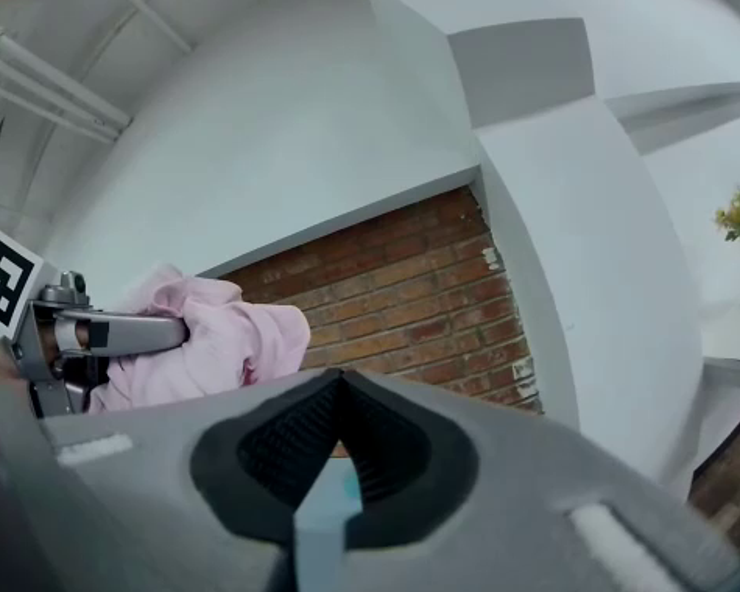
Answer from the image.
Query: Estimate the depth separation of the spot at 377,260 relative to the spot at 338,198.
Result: 12.0 centimetres
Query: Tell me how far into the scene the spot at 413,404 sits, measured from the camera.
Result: 8.3 centimetres
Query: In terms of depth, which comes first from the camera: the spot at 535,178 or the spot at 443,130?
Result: the spot at 535,178
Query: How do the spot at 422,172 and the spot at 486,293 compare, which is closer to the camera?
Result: the spot at 422,172
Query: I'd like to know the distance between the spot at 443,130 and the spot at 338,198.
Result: 32.6 centimetres
